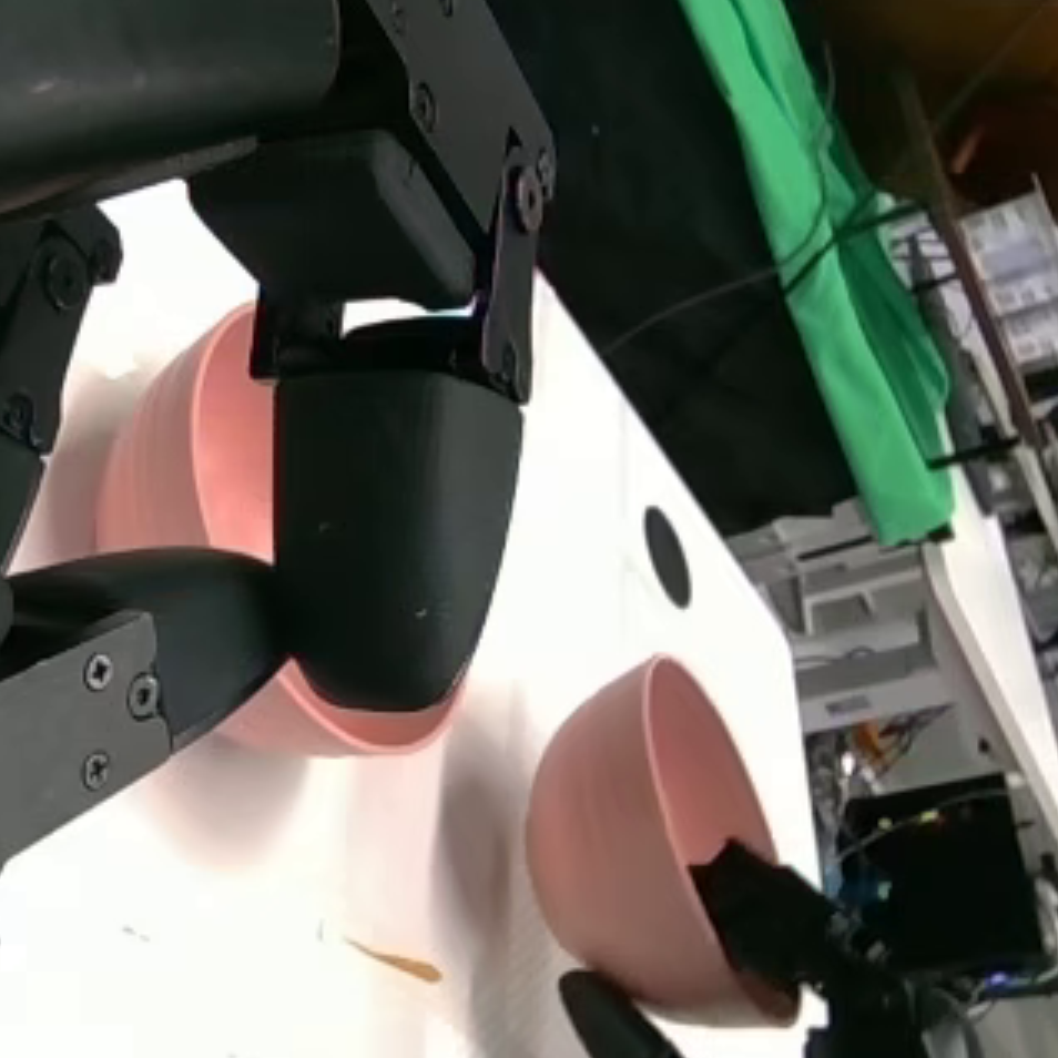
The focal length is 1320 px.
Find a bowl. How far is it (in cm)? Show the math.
Location: (647, 790)
Endpoints: (602, 689), (696, 1019)
Size in pixels = sqrt((696 - 602)^2 + (1019 - 689)^2) = 343 px
Physical size ≈ 10.1 cm
Depth = focal length * physical size / size in pixels = 1320 * 10.1 / 343 = 38.9 cm
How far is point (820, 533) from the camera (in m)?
1.194
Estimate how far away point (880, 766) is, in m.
2.958
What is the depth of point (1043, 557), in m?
2.717
